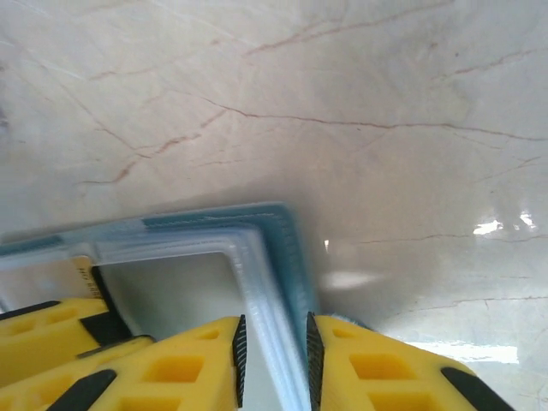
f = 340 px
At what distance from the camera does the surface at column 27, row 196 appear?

Maybe 5.3 inches.

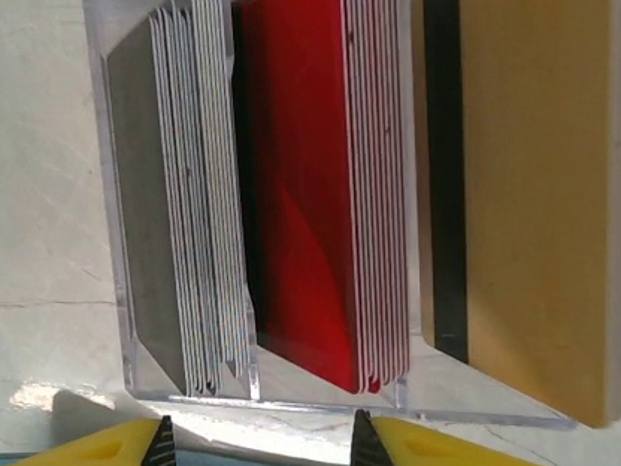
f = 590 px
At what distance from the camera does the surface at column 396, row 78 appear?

Maybe 4.5 inches.

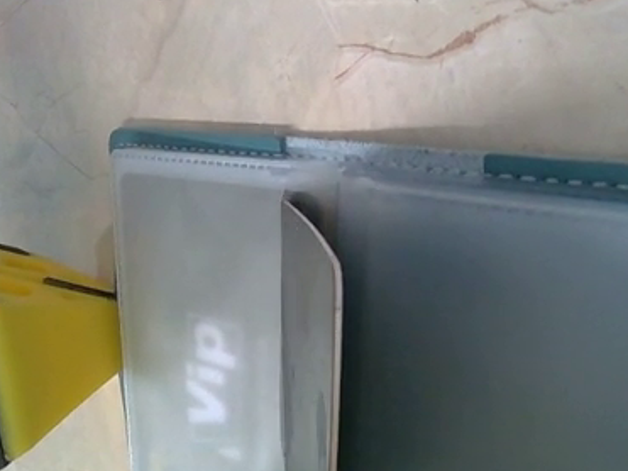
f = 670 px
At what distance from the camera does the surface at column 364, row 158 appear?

Maybe 4.4 inches.

